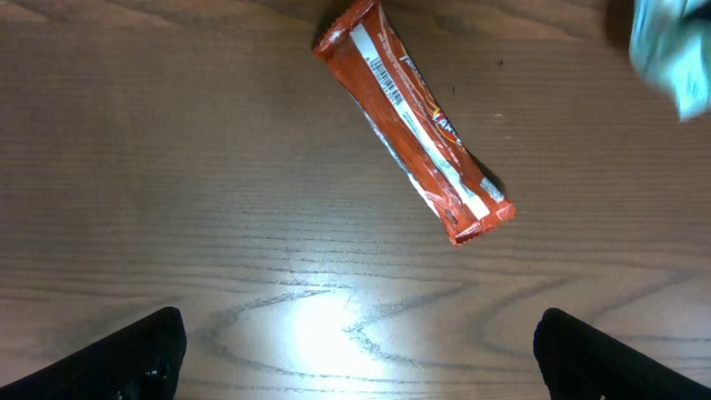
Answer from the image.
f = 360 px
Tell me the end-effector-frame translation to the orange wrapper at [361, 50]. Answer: 0.3 cm to the right; 5.7 cm up; 17.7 cm forward
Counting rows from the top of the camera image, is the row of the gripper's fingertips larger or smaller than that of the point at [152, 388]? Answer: smaller
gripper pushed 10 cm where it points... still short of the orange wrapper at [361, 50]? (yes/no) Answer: yes
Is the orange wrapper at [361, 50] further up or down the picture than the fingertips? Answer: up
